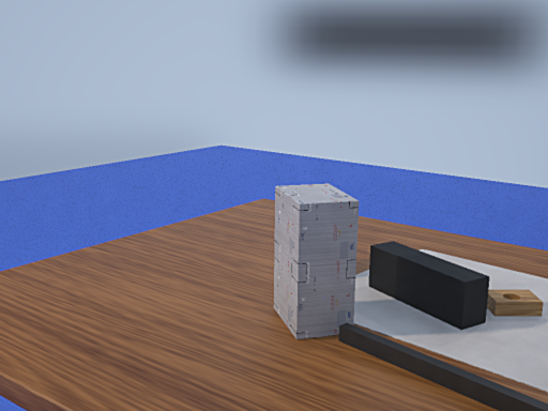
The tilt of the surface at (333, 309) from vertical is 0 degrees.
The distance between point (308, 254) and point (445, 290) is 0.189 m.
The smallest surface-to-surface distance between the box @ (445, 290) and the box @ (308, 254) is 0.090 m.
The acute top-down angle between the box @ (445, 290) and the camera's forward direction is 32 degrees.
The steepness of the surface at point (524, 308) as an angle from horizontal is 90 degrees.
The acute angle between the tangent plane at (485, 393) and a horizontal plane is 89 degrees.
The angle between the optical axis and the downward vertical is 76 degrees.
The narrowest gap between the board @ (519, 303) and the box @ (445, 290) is 0.027 m.
